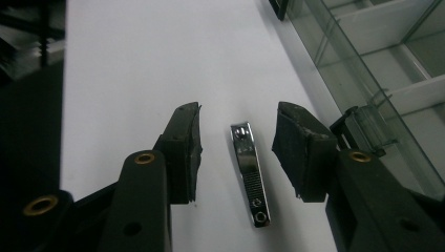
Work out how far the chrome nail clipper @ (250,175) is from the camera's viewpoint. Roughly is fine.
about 0.12 metres
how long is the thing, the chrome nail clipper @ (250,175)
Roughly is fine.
about 0.06 metres
